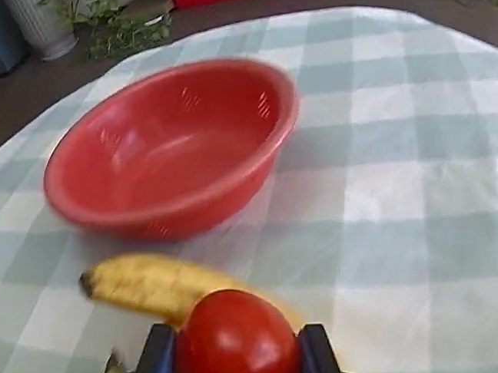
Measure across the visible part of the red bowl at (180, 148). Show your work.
Physical size ~ 17.6 cm
Edges: (63, 217), (293, 86)
Size in pixels = sqrt((293 - 63)**2 + (217 - 86)**2) = 265 px
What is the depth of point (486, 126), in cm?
30.8
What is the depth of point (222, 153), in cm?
37.3
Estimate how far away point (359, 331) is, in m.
0.23
